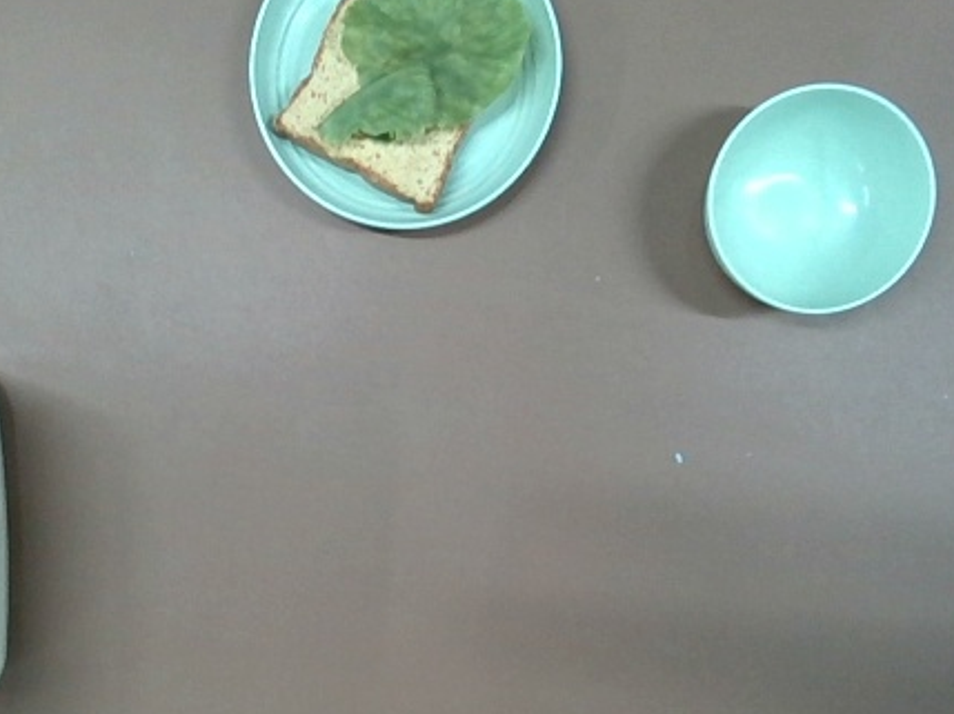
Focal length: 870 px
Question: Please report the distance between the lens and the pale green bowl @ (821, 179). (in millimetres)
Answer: ~555 millimetres.

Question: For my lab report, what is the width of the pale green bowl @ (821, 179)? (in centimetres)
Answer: ~13.6 centimetres.

